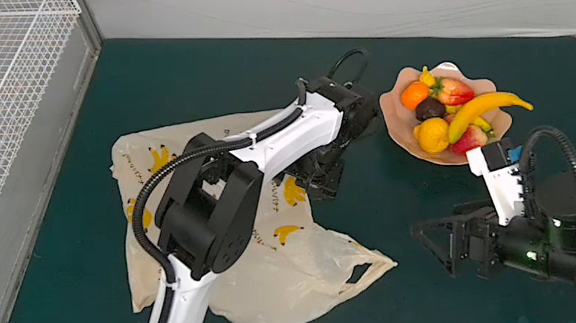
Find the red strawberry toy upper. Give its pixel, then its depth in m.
(453, 92), 1.041 m
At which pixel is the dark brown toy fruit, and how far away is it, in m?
(431, 108), 1.055 m
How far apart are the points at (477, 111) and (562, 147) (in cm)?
57.3
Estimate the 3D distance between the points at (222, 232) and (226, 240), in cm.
1.0
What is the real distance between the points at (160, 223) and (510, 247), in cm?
38.3
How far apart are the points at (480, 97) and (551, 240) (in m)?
0.541
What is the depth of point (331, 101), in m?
0.700
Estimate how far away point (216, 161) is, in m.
0.582
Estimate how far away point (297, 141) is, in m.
0.620
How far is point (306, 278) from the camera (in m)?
0.850
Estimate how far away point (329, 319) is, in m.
0.833
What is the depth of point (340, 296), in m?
0.840
